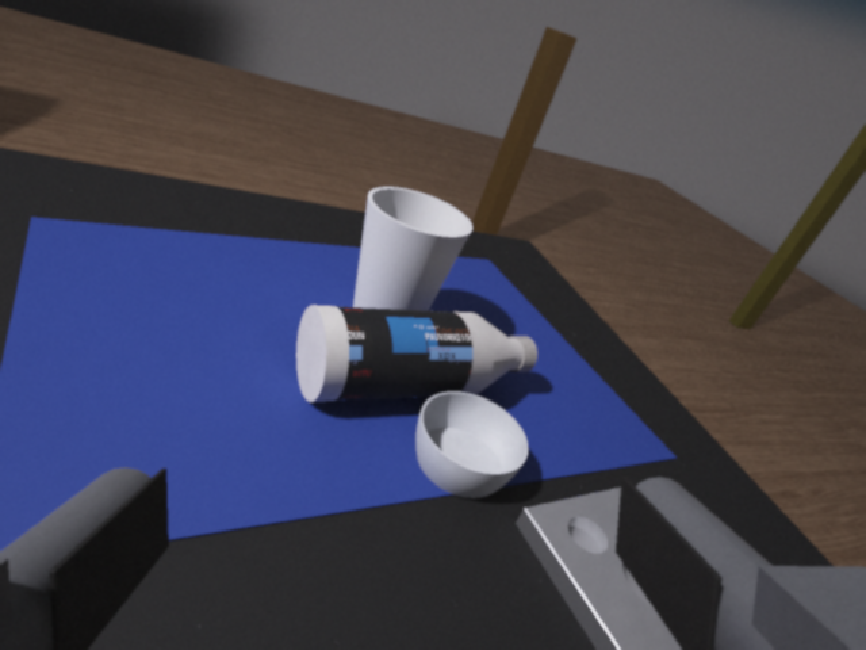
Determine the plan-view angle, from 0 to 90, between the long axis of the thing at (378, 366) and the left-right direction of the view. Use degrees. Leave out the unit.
24
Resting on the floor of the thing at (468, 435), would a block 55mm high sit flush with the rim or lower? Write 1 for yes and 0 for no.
0
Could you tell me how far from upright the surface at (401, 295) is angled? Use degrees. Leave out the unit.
7
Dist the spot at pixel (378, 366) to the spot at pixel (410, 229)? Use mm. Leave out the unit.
115
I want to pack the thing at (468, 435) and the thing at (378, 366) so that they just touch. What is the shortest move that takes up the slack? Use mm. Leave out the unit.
8
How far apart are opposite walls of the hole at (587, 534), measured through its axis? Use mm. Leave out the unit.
27
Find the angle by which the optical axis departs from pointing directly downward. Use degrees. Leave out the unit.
60
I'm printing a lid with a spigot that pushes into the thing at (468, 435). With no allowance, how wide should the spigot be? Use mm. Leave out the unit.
73
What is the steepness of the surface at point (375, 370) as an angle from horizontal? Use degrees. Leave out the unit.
72
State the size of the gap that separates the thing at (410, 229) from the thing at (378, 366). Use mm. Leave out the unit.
28
